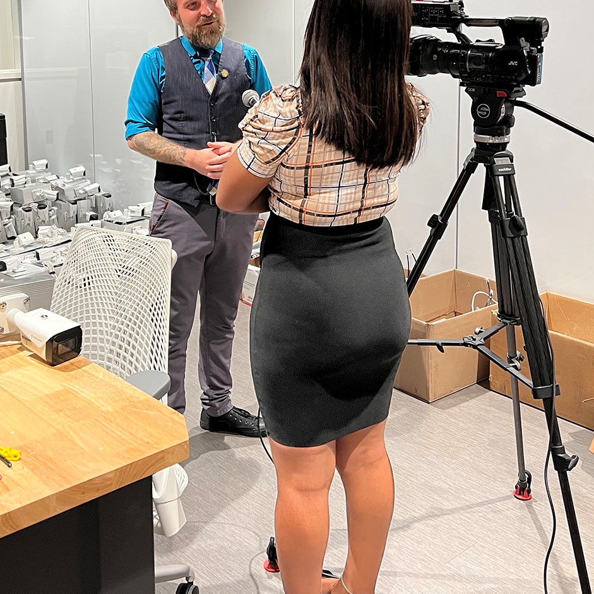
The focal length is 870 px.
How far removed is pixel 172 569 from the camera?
204 centimetres

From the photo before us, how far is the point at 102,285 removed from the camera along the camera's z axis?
2.10 m

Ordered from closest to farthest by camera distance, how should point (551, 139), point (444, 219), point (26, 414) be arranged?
1. point (26, 414)
2. point (444, 219)
3. point (551, 139)

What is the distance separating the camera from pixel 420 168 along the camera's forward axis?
3887 millimetres

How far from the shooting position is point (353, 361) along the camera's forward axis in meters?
1.70

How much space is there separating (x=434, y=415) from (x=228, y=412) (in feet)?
2.46

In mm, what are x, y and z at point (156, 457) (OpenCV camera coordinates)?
(-218, 251, 1349)

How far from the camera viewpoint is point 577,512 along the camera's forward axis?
8.33ft

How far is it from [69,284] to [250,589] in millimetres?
890

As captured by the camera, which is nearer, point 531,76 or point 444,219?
point 531,76

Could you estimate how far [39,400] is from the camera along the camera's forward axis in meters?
1.52

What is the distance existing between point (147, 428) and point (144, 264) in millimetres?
713

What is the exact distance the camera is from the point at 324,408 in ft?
5.68

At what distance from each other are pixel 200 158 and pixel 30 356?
0.99 m

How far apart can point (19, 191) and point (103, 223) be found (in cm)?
59

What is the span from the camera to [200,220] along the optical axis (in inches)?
106

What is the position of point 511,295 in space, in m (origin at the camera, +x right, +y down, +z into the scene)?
(0.54, 0.00, 2.21)

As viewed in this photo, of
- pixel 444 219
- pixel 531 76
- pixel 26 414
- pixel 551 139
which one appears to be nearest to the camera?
pixel 26 414

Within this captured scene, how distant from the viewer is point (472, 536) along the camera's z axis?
2422mm

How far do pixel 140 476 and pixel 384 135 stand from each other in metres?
0.73

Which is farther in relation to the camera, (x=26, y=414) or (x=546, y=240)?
(x=546, y=240)

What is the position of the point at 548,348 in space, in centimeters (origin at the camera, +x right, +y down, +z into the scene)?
(56, 11, 194)

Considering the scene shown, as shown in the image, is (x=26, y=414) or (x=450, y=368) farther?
(x=450, y=368)
